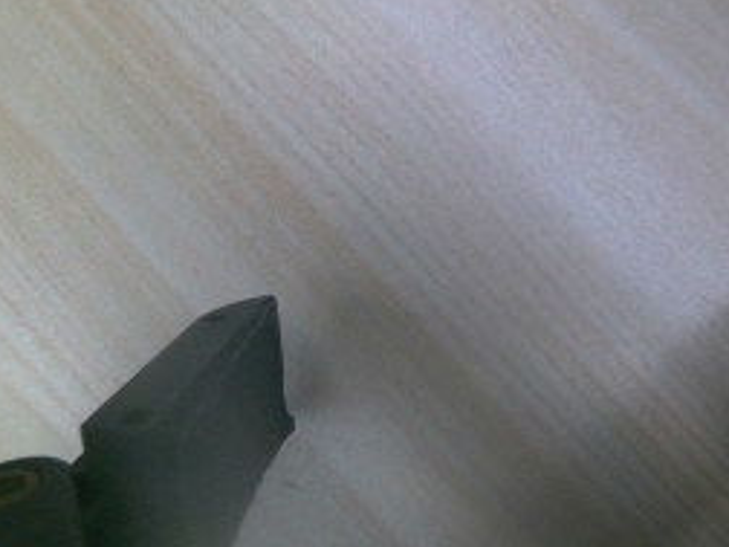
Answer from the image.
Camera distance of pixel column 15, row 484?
It's about 6.6 centimetres away.

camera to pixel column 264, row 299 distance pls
It's about 9.8 centimetres away.

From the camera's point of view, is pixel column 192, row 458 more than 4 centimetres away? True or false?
true

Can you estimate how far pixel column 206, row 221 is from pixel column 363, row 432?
The distance is about 4.6 centimetres.

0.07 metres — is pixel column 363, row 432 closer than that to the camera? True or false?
false

